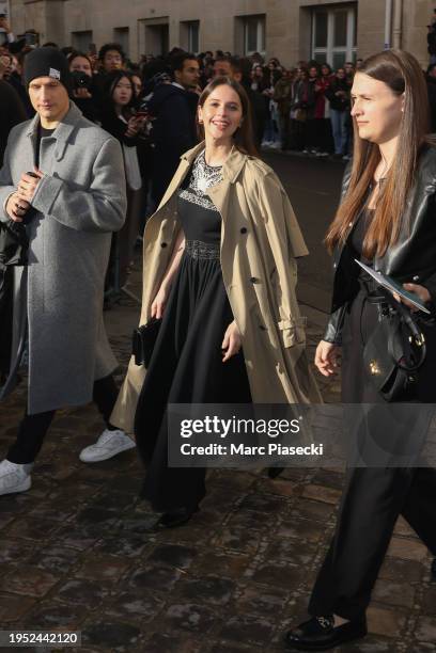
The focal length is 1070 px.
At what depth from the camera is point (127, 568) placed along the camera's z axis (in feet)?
13.2

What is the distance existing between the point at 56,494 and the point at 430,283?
2161 mm

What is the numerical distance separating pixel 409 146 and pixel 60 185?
1.80 metres

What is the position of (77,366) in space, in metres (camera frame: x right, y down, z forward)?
(-0.64, 0.18, 4.86)

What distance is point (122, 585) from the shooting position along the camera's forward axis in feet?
12.8

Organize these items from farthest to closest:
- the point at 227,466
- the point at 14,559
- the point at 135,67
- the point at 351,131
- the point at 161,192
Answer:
1. the point at 351,131
2. the point at 135,67
3. the point at 161,192
4. the point at 227,466
5. the point at 14,559

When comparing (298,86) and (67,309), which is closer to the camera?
(67,309)

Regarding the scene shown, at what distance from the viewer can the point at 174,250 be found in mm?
4703

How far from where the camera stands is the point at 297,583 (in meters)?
3.92

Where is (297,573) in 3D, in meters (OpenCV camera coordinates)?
(0.30, 0.93, 4.00)

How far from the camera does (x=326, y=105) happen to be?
71.3ft

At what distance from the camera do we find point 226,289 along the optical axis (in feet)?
14.5

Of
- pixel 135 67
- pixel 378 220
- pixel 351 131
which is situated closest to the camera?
pixel 378 220

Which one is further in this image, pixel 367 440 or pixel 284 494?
pixel 284 494

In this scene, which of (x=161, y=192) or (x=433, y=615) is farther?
(x=161, y=192)

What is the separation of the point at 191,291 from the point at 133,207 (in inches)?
153

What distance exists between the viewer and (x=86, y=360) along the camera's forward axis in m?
4.88

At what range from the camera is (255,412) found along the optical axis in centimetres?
469

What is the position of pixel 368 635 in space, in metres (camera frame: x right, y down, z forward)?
(0.50, 1.04, 3.58)

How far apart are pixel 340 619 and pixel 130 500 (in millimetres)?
1411

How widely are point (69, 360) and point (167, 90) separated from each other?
14.2ft

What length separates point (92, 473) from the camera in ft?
16.4

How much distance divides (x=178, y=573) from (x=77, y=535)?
0.53m
